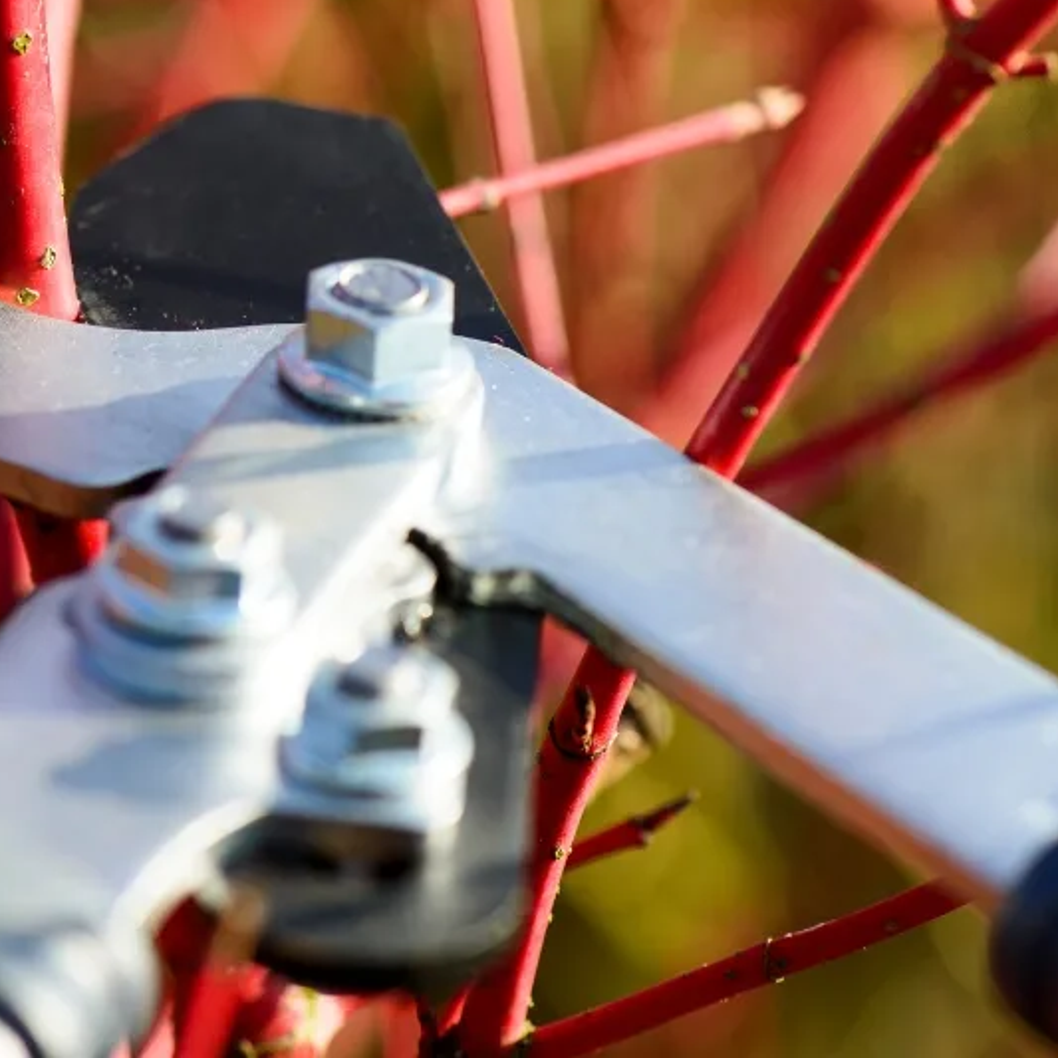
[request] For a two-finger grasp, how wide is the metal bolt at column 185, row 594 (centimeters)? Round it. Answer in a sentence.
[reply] Side to side, the width of the metal bolt at column 185, row 594 is about 2 cm.
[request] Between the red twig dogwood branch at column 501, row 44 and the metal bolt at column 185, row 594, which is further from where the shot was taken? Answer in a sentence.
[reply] In terms of distance to the camera, between the metal bolt at column 185, row 594 and the red twig dogwood branch at column 501, row 44 the larger belongs to the red twig dogwood branch.
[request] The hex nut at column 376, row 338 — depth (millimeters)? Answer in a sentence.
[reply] The hex nut at column 376, row 338 lies at roughly 320 mm from the camera.
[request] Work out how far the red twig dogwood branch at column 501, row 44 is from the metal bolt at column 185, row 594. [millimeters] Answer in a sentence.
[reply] The red twig dogwood branch at column 501, row 44 and the metal bolt at column 185, row 594 sit about 202 mm from each other.
